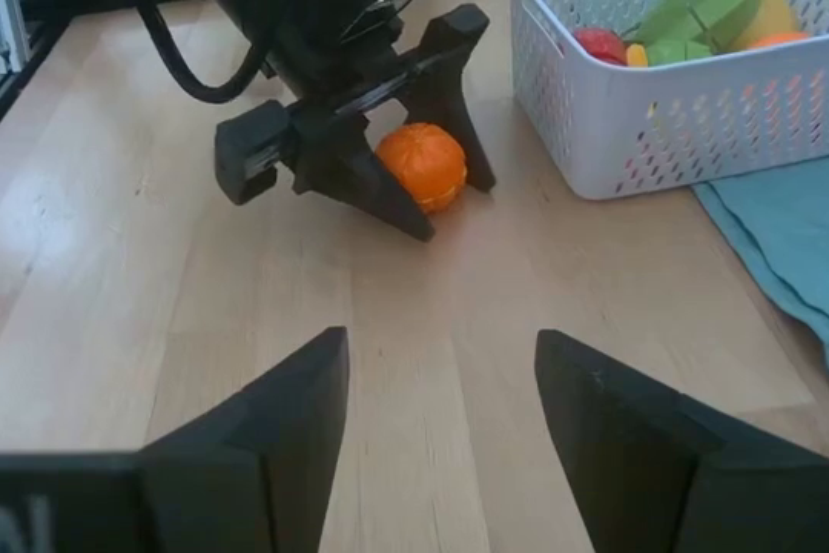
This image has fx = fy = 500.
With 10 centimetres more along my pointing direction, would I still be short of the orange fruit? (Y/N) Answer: Y.
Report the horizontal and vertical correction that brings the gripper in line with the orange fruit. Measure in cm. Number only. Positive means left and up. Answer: (0.0, 1.7)
